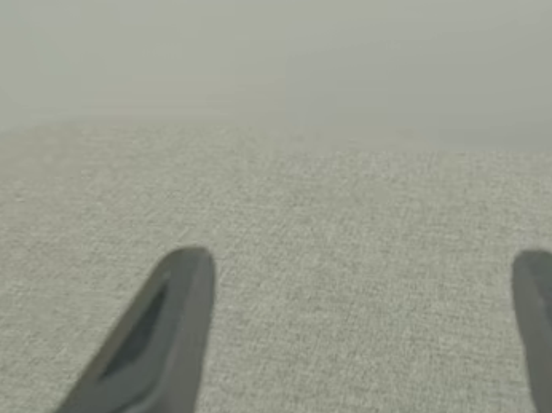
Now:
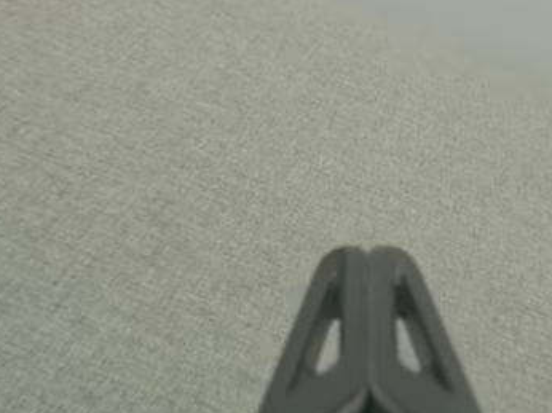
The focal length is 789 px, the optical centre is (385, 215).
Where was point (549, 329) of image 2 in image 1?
out of view
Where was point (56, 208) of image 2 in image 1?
out of view
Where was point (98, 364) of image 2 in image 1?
out of view
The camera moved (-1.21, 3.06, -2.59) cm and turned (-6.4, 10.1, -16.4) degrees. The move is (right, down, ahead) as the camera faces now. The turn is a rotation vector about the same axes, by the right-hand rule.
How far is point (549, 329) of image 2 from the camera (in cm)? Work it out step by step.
In image 1: out of view, so can't triangulate
Depth ≈ 26.1 cm
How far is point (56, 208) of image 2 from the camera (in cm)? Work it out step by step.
In image 1: out of view, so can't triangulate
Depth ≈ 23.2 cm
